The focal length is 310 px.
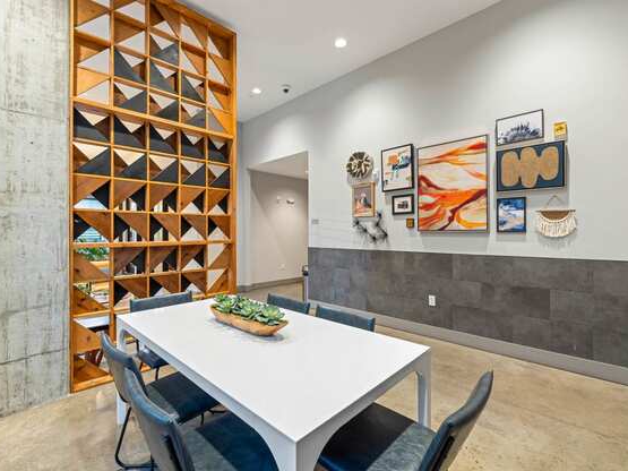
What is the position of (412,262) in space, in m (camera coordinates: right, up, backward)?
(1.28, -0.34, -3.93)

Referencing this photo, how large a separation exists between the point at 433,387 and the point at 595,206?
7.04 ft

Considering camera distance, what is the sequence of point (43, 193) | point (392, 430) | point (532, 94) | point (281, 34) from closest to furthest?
point (392, 430) < point (43, 193) < point (532, 94) < point (281, 34)

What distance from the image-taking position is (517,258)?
122 inches

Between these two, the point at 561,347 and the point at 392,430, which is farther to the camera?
the point at 561,347

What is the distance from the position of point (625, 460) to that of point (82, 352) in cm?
388

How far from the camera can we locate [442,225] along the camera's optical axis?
3627 millimetres

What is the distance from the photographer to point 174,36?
3.21 meters

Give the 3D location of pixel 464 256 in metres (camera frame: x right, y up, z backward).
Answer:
(1.73, -0.24, -3.47)

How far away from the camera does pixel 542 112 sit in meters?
2.94

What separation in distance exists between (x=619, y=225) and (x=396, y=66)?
3.05m

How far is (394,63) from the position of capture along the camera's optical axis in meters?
4.10

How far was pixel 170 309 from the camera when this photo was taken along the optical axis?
2.23 meters

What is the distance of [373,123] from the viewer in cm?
435

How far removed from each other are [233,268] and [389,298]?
2.10 m

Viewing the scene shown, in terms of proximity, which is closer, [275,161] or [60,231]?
[60,231]

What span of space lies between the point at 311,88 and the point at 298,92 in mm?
264

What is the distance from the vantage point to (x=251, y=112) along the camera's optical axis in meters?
6.16

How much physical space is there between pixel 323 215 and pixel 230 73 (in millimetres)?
2419

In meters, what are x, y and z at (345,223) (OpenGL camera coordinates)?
(0.50, 0.18, -4.73)

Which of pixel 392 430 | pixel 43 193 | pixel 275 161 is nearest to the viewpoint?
pixel 392 430

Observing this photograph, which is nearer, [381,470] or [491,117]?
[381,470]

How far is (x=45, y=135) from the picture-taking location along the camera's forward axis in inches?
96.4
